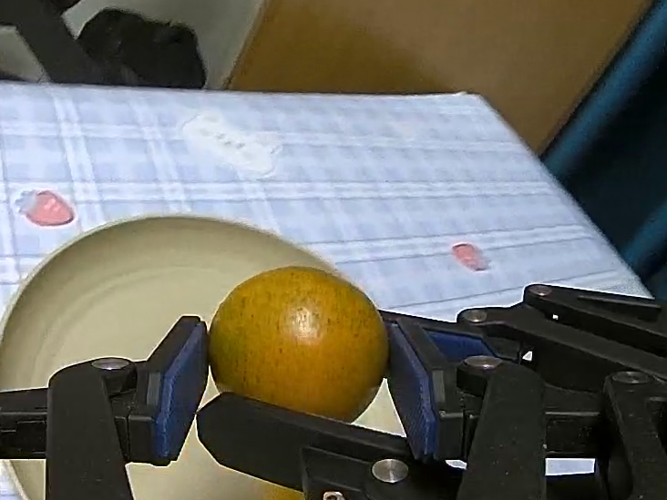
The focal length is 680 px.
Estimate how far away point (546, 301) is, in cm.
18.6
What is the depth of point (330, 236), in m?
0.401
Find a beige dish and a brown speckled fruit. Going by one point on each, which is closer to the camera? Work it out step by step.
Beige dish: pixel (111, 290), depth: about 29.6 cm
Brown speckled fruit: pixel (298, 339), depth: about 14.1 cm
Comparison: 14.1 < 29.6
Answer: brown speckled fruit
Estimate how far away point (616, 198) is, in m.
0.645
